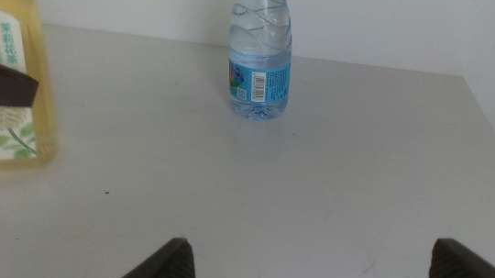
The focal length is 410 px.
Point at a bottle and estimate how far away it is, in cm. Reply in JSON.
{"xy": [260, 39], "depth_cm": 39.8}
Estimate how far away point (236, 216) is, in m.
0.326
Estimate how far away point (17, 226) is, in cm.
29.9
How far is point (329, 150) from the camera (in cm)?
41.6
